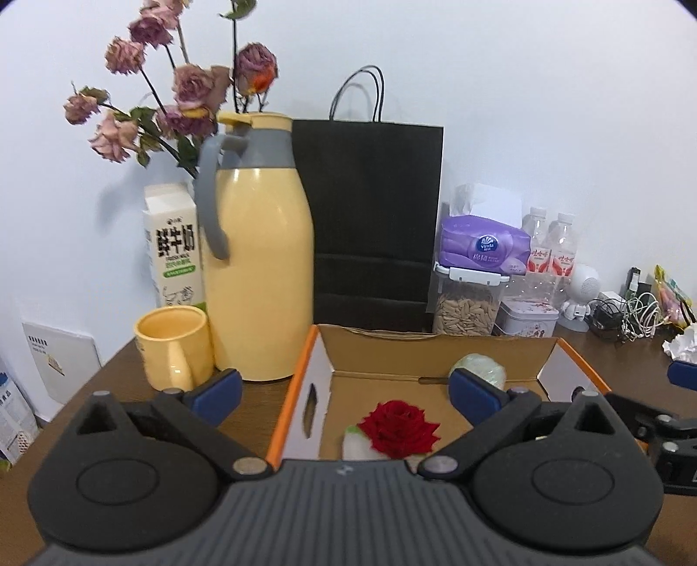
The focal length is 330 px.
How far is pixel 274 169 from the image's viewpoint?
332 mm

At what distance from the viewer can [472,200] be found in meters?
0.490

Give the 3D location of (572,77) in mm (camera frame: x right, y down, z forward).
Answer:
(466, -442, 440)

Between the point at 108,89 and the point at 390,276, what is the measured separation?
0.745 metres

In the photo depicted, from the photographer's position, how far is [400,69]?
475mm

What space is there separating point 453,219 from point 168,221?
419 millimetres

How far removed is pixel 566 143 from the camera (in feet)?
1.625

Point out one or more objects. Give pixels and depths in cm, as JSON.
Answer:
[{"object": "cardboard box", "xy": [436, 362], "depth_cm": 39.4}]

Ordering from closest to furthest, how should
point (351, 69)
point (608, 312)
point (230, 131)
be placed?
point (230, 131) → point (351, 69) → point (608, 312)

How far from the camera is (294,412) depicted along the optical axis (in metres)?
0.249

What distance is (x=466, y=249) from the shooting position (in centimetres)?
44.9

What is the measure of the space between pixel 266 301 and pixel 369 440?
0.189 meters

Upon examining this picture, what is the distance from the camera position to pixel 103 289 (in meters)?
0.646

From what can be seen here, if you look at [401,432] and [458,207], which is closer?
[401,432]

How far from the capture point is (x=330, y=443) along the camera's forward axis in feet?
0.977

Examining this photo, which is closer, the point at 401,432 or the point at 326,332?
the point at 401,432

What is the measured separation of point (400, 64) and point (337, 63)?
0.112 meters

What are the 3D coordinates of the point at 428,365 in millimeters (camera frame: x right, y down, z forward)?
(103, 93, 397)
